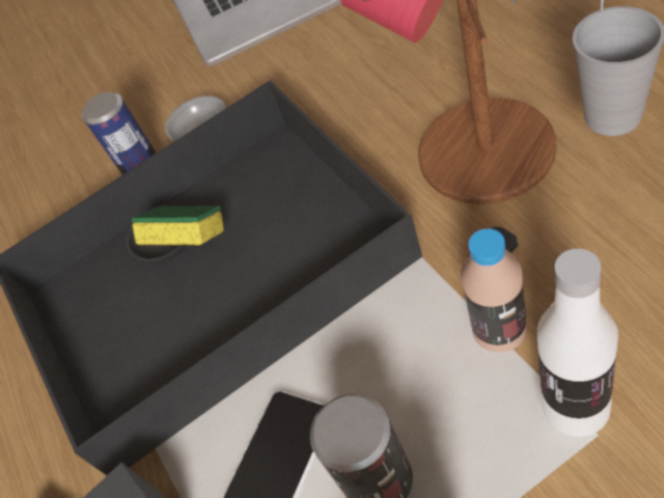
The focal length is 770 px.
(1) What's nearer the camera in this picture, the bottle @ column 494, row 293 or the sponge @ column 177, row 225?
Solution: bottle
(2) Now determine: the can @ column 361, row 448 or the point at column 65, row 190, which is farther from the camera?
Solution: point at column 65, row 190
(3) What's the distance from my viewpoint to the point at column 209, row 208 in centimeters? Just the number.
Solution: 88.0
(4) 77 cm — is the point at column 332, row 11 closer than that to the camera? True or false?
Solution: false
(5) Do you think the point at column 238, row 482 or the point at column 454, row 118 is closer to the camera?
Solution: point at column 238, row 482
